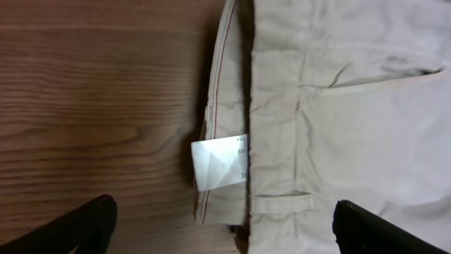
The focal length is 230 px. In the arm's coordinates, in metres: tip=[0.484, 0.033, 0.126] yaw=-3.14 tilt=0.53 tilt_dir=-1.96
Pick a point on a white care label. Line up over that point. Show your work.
White care label: at (221, 154)
Going straight down, the gripper lands at: (202, 176)
Gap right in the image ≈ 0.014 m
Gap up in the image ≈ 0.016 m
Image right, in the arm's axes = (cos(yaw), sin(yaw)) = (cos(-3.14), sin(-3.14)) = (-1.000, -0.002)
Image up, in the arm's axes = (-sin(yaw), cos(yaw)) = (0.002, -1.000)
Move = gap right × image right + gap up × image up = 0.014 × (-1.000, -0.002) + 0.016 × (0.002, -1.000) = (-0.014, -0.016) m
Goal = tip + move = (0.484, 0.033) + (-0.014, -0.016) = (0.470, 0.017) m
Distance to move = √((-0.014)² + (-0.016)²) = 0.021 m
Already lined up (within 0.02 m)? 0.021 ≥ 0.02, so no
